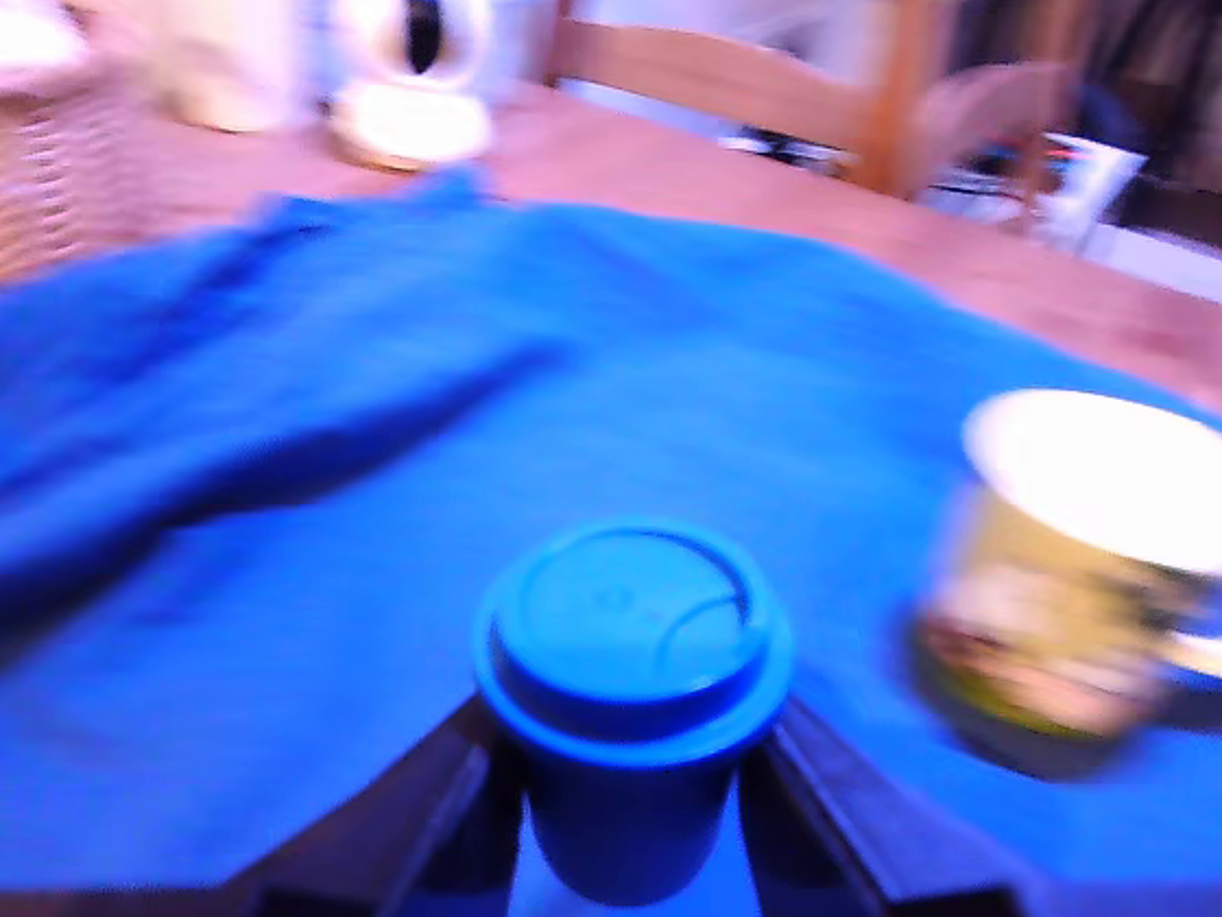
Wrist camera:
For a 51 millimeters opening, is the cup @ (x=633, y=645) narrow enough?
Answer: Yep
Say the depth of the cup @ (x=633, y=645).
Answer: 98 millimeters
